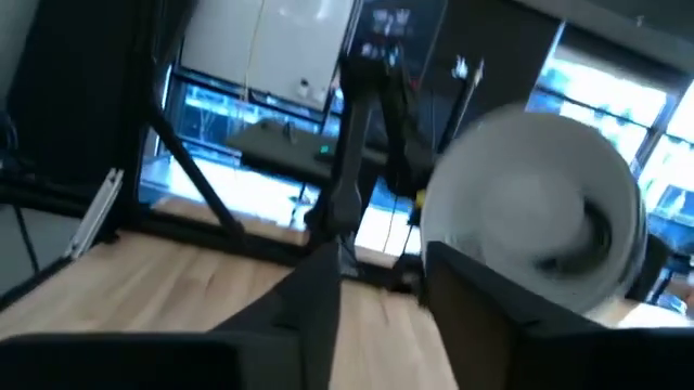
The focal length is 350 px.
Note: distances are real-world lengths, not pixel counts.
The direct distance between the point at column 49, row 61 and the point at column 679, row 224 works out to 17.9 feet.
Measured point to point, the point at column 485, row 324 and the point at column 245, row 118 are 10.6 feet apart.
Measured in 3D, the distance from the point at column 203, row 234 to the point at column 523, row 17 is 11.4 feet.
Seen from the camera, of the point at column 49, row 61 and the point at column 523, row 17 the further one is the point at column 523, row 17.
